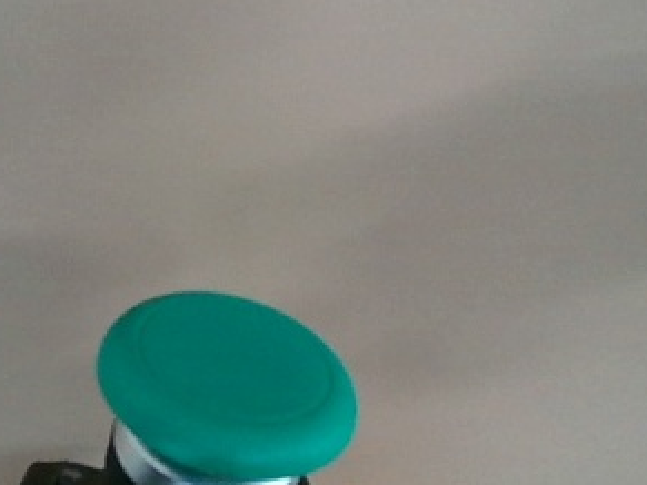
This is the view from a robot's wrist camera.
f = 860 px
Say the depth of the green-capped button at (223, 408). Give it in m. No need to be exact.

0.12

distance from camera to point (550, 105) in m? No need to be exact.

0.22

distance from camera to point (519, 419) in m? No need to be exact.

0.26

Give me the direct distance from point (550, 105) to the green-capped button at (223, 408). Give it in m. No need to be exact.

0.13

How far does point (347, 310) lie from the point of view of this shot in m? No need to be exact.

0.23

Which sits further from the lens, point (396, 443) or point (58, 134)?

point (396, 443)

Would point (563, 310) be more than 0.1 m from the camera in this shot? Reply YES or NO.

YES.

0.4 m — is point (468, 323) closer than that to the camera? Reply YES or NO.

YES.

